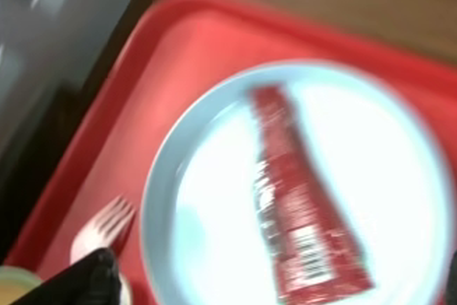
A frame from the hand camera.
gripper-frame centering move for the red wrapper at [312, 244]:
Right 1.7 centimetres; down 10.9 centimetres
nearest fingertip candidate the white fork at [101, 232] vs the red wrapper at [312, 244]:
The red wrapper
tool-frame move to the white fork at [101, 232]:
Left 12.1 centimetres; down 13.0 centimetres; forward 16.4 centimetres
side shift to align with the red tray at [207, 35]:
Left 5.7 centimetres
